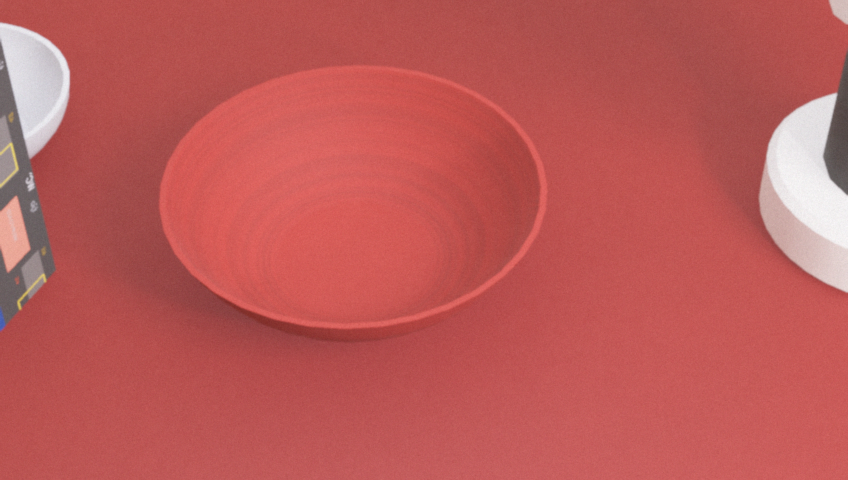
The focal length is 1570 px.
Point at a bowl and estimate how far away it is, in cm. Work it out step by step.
Location: (353, 201)
Endpoints: (160, 191), (543, 215)
Span in pixels = sqrt((543 - 160)**2 + (215 - 191)**2) = 384 px
Physical span ~ 18.2 cm
Distance from the camera = focal length * physical span / span in pixels = 1570 * 18.2 / 384 = 74.4 cm
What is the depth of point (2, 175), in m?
0.714
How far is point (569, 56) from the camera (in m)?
0.904
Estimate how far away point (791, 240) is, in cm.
77.5
